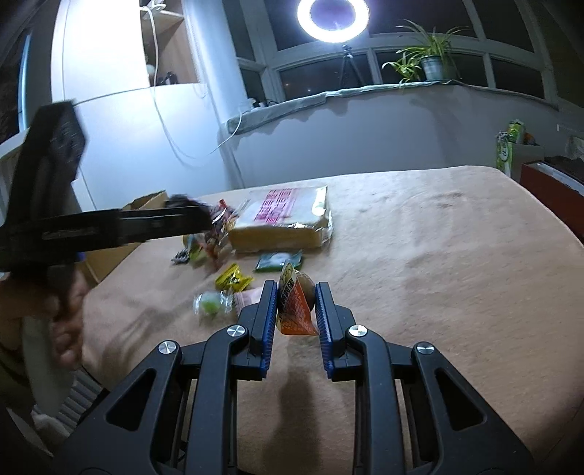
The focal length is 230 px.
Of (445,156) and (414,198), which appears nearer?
(414,198)

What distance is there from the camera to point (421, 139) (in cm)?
65.6

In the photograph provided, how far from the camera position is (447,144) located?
2.059 feet

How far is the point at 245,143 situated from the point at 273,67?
897mm

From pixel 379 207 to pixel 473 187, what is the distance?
16.5 centimetres

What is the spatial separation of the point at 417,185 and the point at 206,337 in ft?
1.085

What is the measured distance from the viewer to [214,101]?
80.3 cm

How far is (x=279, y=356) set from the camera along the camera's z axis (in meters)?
0.126

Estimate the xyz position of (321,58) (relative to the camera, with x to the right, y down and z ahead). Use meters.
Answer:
(0.195, -1.167, 1.185)

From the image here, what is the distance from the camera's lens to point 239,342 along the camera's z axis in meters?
0.069

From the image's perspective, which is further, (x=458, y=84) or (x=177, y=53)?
(x=177, y=53)

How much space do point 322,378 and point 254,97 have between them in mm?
1397

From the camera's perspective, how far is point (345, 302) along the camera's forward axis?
0.504 feet

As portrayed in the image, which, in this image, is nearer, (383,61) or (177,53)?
(177,53)

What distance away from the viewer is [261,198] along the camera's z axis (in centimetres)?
27.3

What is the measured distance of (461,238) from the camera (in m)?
0.172

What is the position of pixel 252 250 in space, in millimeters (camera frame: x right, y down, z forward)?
(-44, 21, 246)

